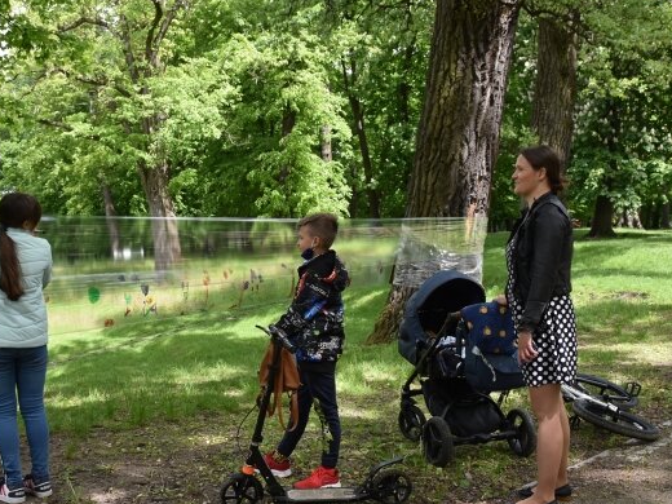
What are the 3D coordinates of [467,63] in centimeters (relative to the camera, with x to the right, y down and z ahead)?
(146, -210, 899)

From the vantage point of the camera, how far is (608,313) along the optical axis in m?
12.1

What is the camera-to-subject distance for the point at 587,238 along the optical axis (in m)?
28.8

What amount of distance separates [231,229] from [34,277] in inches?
125

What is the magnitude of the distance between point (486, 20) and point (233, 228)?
3.77 metres

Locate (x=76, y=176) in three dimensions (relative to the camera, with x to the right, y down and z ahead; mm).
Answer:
(-8582, -2503, 25863)

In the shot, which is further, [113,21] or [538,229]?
[113,21]

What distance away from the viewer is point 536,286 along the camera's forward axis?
4116mm

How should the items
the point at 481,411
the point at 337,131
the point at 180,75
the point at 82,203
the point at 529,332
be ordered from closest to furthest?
the point at 529,332 → the point at 481,411 → the point at 180,75 → the point at 337,131 → the point at 82,203

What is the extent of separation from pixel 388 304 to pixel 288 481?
16.8 feet

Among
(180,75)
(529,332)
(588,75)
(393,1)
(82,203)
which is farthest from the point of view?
(82,203)

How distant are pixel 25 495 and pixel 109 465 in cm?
79

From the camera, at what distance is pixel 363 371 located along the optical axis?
8165 millimetres

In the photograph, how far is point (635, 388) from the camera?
6577mm

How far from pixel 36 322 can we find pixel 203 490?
141cm

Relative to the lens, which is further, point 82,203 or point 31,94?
point 82,203

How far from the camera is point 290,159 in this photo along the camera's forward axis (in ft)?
86.4

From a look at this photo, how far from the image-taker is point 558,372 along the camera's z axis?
4.21 meters

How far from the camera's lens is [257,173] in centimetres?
2663

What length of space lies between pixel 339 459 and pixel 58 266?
2.64 m

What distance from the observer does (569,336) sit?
428 cm

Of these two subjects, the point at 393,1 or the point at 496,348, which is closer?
the point at 496,348

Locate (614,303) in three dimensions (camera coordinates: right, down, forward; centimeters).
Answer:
(464, 86, 1337)
